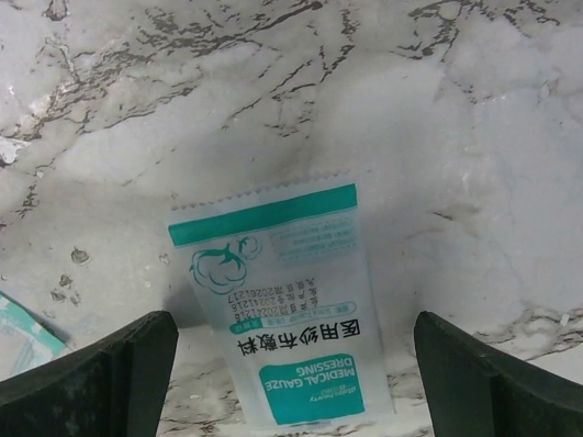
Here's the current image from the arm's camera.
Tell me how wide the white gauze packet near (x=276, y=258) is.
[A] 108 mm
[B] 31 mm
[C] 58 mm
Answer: [C]
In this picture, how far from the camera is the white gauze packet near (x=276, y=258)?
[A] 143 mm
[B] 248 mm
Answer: [A]
